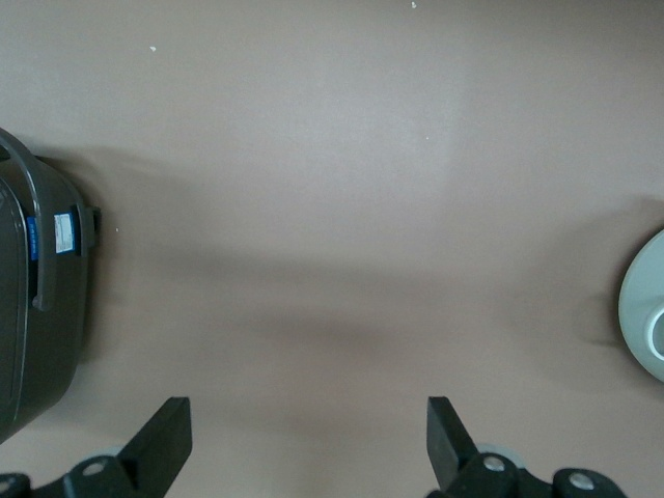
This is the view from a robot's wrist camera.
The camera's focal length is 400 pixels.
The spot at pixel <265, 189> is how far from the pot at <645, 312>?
They're about 490 millimetres apart.

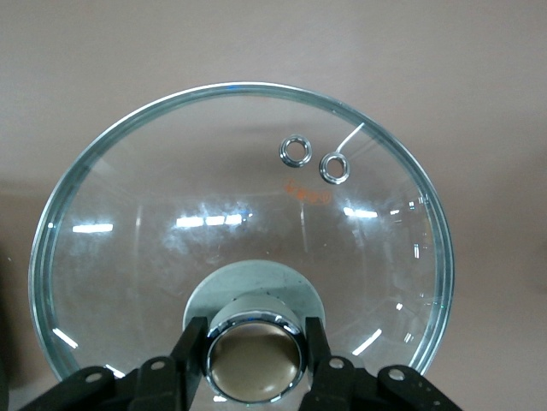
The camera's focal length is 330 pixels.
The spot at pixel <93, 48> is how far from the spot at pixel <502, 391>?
They're about 653 millimetres apart.

